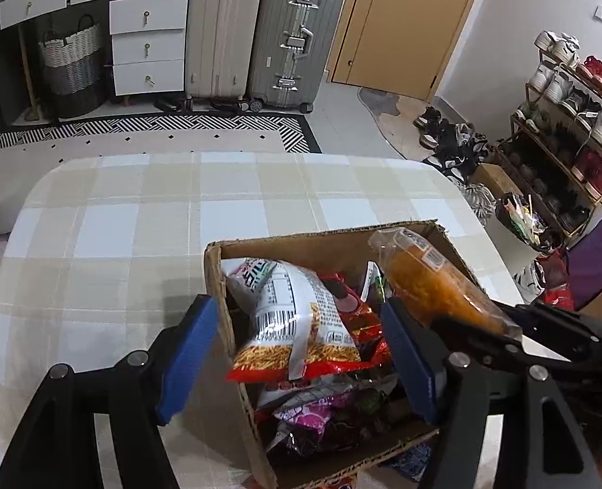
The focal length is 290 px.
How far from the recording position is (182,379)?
0.084 meters

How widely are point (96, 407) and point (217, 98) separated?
1697 millimetres

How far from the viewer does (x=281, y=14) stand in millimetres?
1091

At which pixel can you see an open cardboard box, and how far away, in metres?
[332, 236], 0.237 metres

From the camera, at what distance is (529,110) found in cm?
126.5

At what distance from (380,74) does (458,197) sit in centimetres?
222.0

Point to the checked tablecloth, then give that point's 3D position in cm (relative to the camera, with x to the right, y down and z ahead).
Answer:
(116,220), at (-23.1, -2.7, 31.5)

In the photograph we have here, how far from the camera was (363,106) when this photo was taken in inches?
76.60

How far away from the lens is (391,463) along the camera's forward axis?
0.207 meters

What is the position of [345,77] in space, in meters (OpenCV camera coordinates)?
(0.378, -1.391, 2.154)

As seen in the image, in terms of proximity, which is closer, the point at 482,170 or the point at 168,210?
the point at 168,210

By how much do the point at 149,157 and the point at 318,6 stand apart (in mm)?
1266

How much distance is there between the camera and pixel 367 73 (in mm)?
2155

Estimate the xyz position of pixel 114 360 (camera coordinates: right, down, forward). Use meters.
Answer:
(-0.175, 0.112, 0.221)

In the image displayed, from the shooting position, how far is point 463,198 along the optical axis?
0.490 metres

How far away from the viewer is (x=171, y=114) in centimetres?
141.4

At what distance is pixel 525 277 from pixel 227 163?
1346 mm

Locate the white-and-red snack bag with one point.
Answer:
(293, 320)

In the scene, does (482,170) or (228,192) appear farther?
(482,170)

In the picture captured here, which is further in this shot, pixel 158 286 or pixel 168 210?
pixel 168 210
